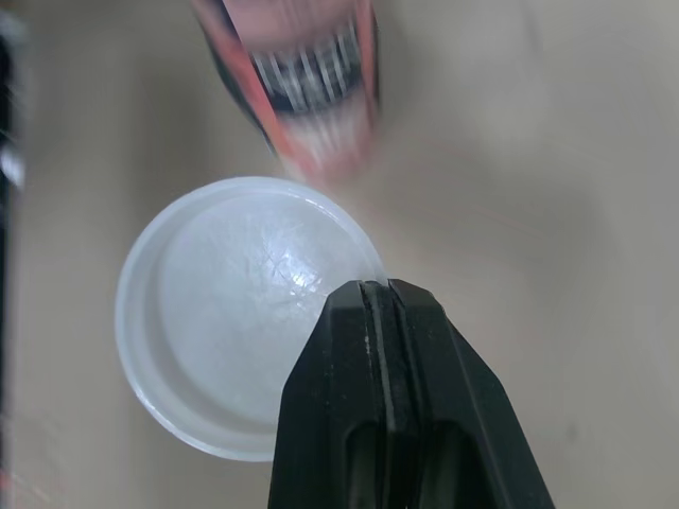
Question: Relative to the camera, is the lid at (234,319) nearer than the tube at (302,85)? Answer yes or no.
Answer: Yes.

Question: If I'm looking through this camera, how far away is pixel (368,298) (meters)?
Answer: 0.078 meters.

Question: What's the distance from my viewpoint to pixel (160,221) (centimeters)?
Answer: 10.5 centimeters.

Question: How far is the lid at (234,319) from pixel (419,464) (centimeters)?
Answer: 6.6 centimeters.

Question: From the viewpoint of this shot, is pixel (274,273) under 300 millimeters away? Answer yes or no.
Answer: Yes.

